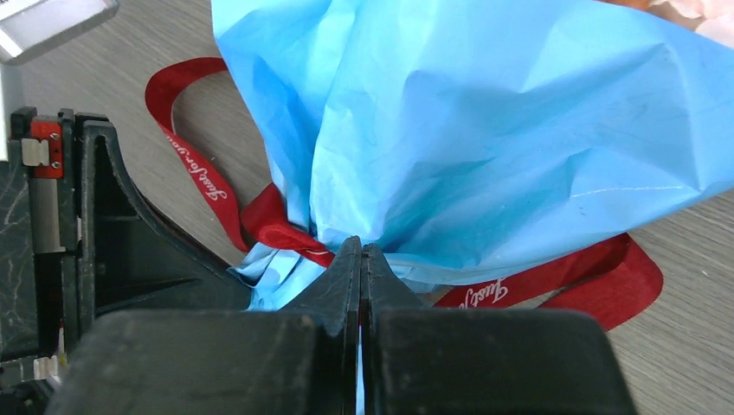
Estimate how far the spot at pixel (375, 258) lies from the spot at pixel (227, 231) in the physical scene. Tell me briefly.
Looks like 17.9 cm.
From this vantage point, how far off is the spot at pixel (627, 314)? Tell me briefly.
Somewhere near 18.1 cm.
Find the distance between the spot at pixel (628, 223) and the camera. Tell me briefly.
Estimated at 12.9 cm.
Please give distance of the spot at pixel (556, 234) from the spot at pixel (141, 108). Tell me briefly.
About 32.3 cm, straight-line.
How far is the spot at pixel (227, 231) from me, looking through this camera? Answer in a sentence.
It's about 26.7 cm away.
